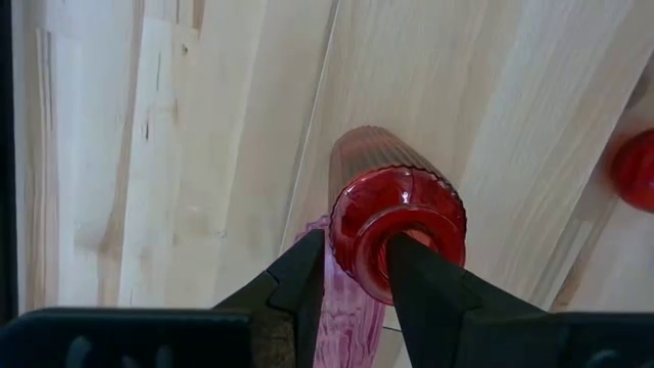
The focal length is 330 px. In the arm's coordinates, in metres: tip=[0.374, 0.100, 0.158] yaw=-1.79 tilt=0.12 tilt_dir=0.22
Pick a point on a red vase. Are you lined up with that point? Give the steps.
Red vase: pixel (398, 221)
Where the gripper would land: (360, 244)
Error right in the image: about 0.011 m
Error up in the image: about 0.011 m
Image right, in the arm's axes = (cos(yaw), sin(yaw)) = (cos(-1.79), sin(-1.79)) = (-0.217, -0.976)
Image up, in the arm's axes = (-sin(yaw), cos(yaw)) = (0.976, -0.217)
Move = error right * image right + error up * image up = 0.011 * (-0.217, -0.976) + 0.011 * (0.976, -0.217) = (0.008, -0.013) m
New position = tip + move = (0.374, 0.100) + (0.008, -0.013) = (0.382, 0.087) m
Length of the move = sqrt(0.008^2 + (-0.013)^2) = 0.015 m
Lined up (within 0.02 m)? 0.015 < 0.02, so yes
